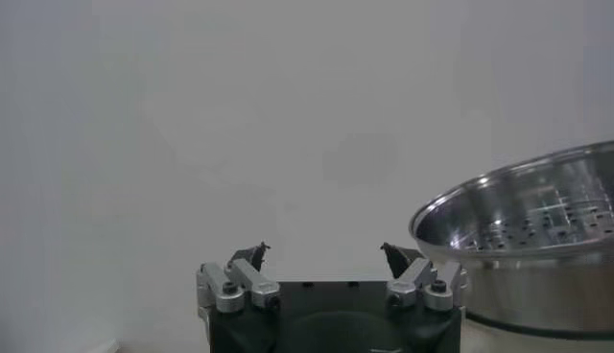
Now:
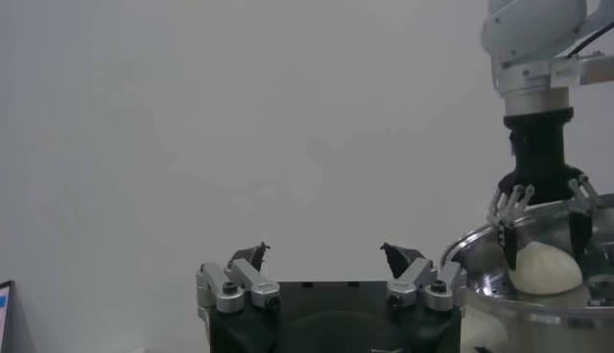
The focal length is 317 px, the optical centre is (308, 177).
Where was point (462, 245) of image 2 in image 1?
[431, 208]
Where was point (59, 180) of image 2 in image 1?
[6, 172]
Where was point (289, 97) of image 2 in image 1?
[251, 71]
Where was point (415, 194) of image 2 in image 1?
[386, 164]
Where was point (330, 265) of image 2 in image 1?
[305, 241]
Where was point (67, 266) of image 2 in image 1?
[26, 263]
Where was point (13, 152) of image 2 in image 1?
out of view
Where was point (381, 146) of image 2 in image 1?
[349, 117]
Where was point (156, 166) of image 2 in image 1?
[115, 151]
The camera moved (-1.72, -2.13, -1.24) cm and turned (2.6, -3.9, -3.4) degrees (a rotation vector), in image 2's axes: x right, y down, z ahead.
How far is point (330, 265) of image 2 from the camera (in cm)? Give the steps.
In image 1: (305, 241)
Lens distortion: small
Corrected for the turn = (305, 241) rotated by (-2.6, 3.9, 3.4) degrees = (322, 257)
Disparity in x = 322 - 330 = -8 px, too small to triangulate
Estimated depth ≈ 64.7 cm
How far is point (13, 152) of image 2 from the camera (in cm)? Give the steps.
In image 1: out of view, so can't triangulate
Estimated depth ≈ 64.8 cm
